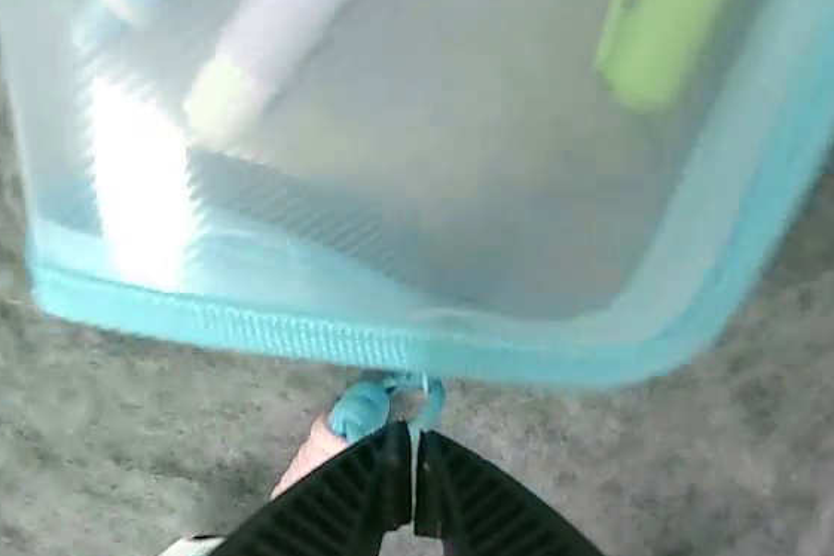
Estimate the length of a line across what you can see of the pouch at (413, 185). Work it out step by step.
Actual size ≈ 15.6 cm
Edge pixels: (24, 185), (807, 185)
Size in the image = 807 - 24 = 783 px
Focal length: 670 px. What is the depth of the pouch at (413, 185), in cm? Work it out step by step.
Depth = focal length * actual size / size in the image = 670 * 15.6 / 783 = 13.3 cm
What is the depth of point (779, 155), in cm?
12.8
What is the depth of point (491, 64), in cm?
12.2
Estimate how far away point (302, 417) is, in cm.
16.6
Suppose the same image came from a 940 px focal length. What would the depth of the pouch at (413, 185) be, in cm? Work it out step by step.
Depth = focal length * actual size / size in the image = 940 * 15.6 / 783 = 18.7 cm
